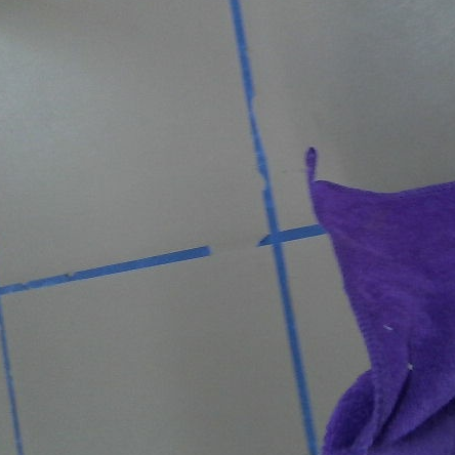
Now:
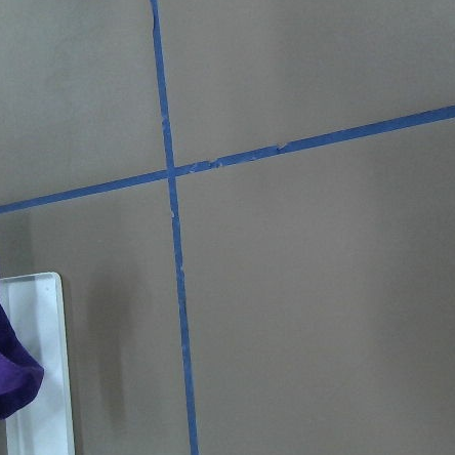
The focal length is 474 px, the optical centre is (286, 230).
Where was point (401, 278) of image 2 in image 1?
[157, 390]
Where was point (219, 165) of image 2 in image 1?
[29, 287]
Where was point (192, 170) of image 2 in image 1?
[10, 290]
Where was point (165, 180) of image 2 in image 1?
out of view
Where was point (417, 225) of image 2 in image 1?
[165, 348]
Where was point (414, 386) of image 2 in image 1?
out of view
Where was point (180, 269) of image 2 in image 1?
[9, 374]
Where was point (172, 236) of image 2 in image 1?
[0, 346]
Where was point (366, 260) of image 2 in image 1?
[133, 375]
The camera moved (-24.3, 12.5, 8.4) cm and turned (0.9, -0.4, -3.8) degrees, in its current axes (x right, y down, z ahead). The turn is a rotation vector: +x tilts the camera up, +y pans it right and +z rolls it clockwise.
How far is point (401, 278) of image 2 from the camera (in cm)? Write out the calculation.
In image 1: (157, 390)
Lens distortion: small
With the camera's turn undone = (157, 390) rotated by (-0.9, 0.4, 3.8) degrees = (149, 389)
Shift in x = 149 - 401 = -252 px
Pixels from centre = 149 - 286 = -137 px
Depth = (focal length · move right - pixels from centre · move ahead) / shift = (474 · (-24.3) - (-137) · 8.4) / (-252) = (-11518.2 - (-1150.8)) / (-252) = -10367.4 / (-252) = 41.1 cm
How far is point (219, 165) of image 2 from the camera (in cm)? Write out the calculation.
In image 1: (29, 287)
Lens distortion: small
With the camera's turn undone = (29, 287) rotated by (-0.9, 0.4, 3.8) degrees = (29, 277)
Shift in x = 29 - 219 = -190 px
Pixels from centre = 29 - 286 = -257 px
Depth = (focal length · move right - pixels from centre · move ahead) / shift = (474 · (-24.3) - (-257) · 8.4) / (-190) = (-11518.2 - (-2158.8)) / (-190) = -9359.4 / (-190) = 49.3 cm
